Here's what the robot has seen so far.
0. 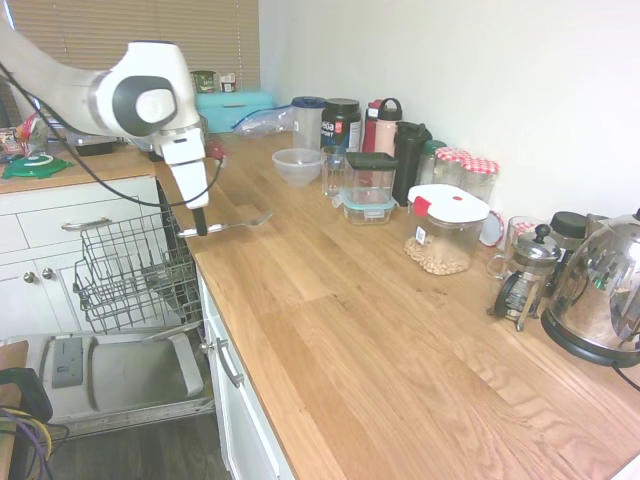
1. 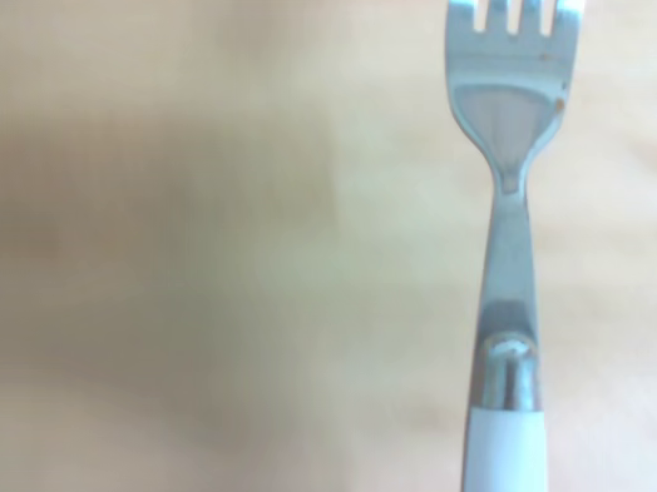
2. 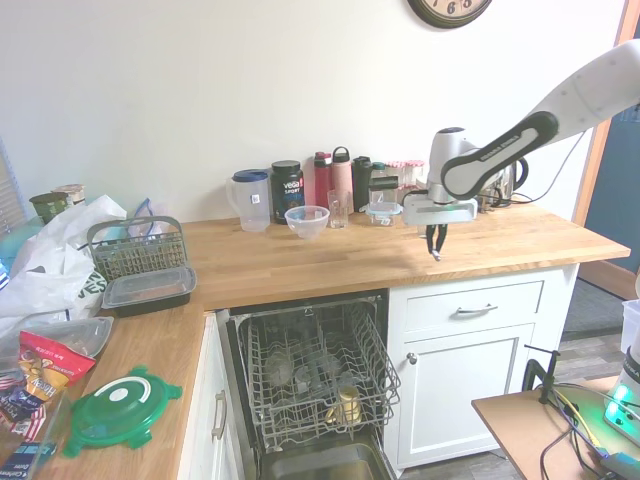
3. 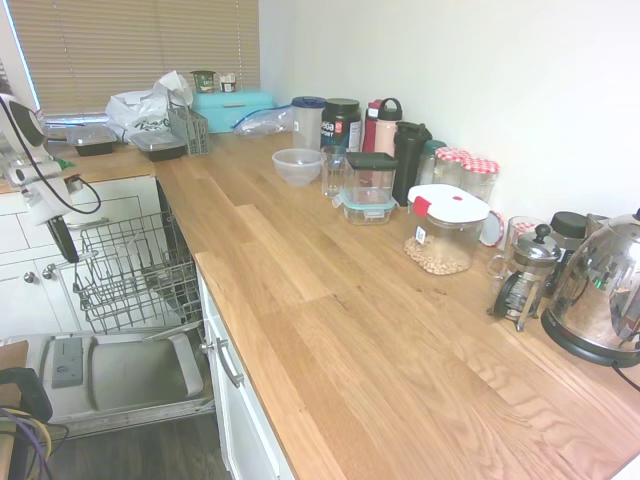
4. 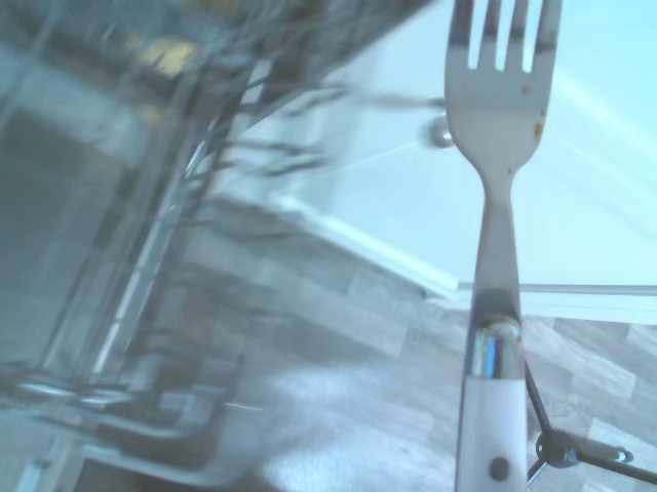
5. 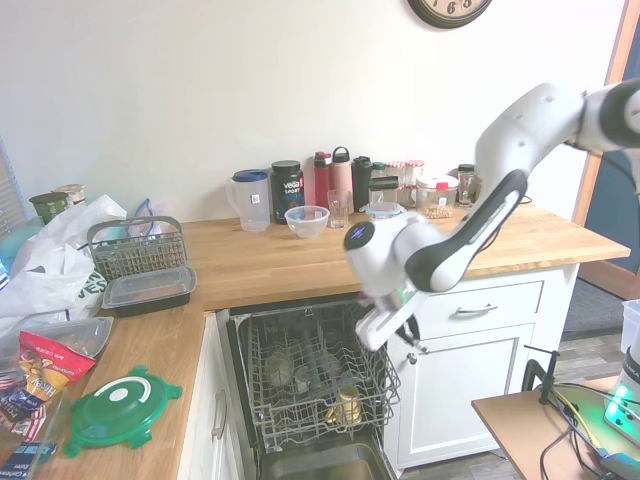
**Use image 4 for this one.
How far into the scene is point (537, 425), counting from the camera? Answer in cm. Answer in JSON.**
{"estimate_cm": 124.0}

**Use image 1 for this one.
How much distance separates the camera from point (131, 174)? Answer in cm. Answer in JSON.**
{"estimate_cm": 24.5}

